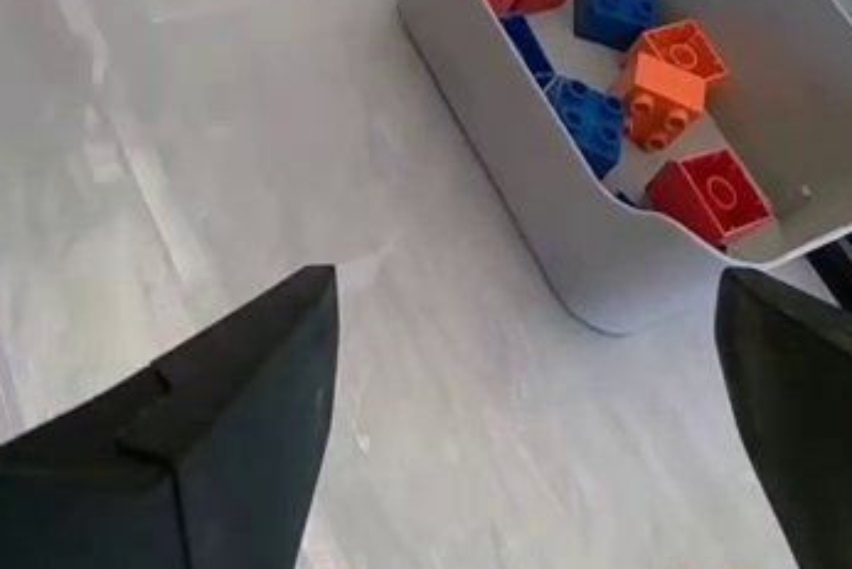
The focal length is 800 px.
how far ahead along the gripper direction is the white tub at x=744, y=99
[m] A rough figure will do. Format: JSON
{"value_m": 0.25}
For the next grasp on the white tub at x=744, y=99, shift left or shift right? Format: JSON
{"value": "right"}
